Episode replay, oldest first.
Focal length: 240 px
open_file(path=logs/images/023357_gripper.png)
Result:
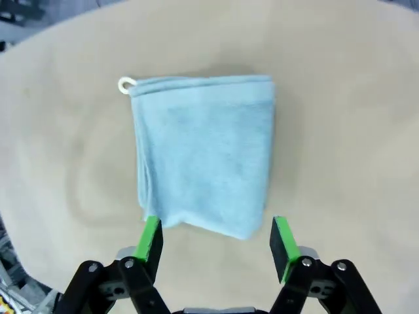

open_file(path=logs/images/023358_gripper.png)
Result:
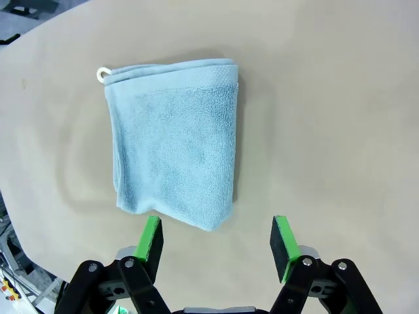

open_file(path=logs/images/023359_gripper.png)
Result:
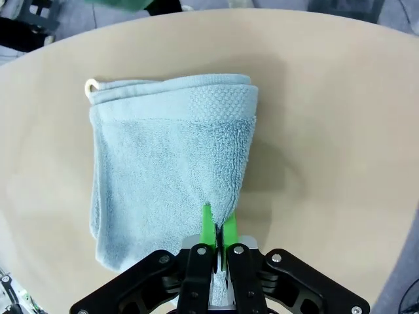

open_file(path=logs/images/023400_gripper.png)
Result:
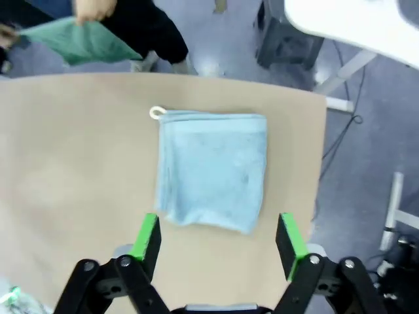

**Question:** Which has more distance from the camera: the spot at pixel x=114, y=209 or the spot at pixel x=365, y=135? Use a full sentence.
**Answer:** Depth comparison of the spot at pixel x=365, y=135 and the spot at pixel x=114, y=209: the farther is the spot at pixel x=365, y=135.

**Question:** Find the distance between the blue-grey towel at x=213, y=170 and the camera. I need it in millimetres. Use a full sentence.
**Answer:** From the lens, the blue-grey towel at x=213, y=170 is about 369 millimeters away.

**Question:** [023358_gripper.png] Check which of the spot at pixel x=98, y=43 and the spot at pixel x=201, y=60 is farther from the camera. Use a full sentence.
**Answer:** Of the spot at pixel x=98, y=43 and the spot at pixel x=201, y=60, the more distant from the viewpoint is the spot at pixel x=98, y=43.

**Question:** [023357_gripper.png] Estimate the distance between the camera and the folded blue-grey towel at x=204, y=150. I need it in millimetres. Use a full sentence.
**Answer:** The depth at the folded blue-grey towel at x=204, y=150 is 279 millimeters.

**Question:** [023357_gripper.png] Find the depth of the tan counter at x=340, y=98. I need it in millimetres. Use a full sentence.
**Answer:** Relative to the camera, the tan counter at x=340, y=98 sits at a depth of 237 millimeters.

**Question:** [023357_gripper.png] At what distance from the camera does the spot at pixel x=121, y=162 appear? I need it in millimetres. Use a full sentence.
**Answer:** The spot at pixel x=121, y=162 is at a depth of 314 millimeters.

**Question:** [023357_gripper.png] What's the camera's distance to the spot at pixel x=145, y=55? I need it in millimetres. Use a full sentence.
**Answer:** The range from the camera to the spot at pixel x=145, y=55 is 265 millimeters.

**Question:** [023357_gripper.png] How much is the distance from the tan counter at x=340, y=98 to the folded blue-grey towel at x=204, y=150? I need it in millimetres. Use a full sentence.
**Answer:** The distance of the tan counter at x=340, y=98 from the folded blue-grey towel at x=204, y=150 is about 173 millimeters.

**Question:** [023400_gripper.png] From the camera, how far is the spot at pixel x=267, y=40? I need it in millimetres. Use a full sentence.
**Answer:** The spot at pixel x=267, y=40 has a depth from the camera of 997 millimeters.

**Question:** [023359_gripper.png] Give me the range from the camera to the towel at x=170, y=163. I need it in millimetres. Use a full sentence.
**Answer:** Seen from the camera, the towel at x=170, y=163 lies at a depth of 168 millimeters.

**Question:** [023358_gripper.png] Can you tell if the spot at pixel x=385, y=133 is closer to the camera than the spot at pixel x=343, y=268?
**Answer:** no

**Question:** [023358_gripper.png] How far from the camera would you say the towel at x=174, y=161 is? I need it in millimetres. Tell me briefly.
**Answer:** The towel at x=174, y=161 sits 281 millimeters from the camera.

